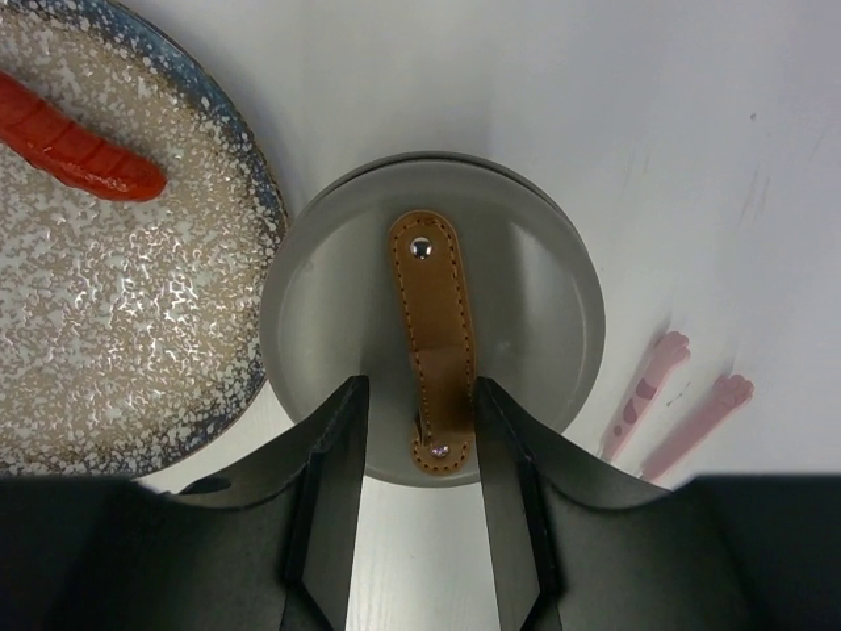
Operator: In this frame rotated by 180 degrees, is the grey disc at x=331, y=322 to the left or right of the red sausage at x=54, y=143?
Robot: left
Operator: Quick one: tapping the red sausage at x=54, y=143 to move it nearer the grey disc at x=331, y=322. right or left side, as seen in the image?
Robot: left
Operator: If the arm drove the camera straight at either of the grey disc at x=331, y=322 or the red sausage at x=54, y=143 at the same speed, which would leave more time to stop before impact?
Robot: the red sausage
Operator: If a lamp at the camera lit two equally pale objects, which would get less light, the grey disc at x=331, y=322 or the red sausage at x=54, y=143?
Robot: the red sausage
